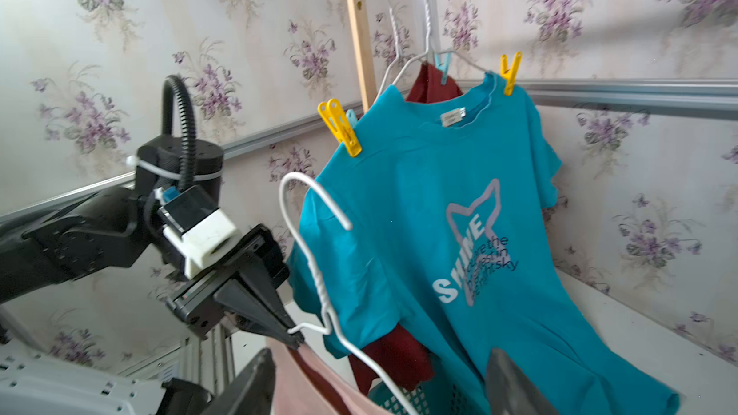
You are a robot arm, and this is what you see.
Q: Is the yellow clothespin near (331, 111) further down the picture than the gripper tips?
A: Nope
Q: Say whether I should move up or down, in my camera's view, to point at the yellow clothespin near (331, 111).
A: Up
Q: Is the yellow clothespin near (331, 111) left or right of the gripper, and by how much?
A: 1.7 inches left
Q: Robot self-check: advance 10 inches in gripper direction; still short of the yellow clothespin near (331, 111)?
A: Nope
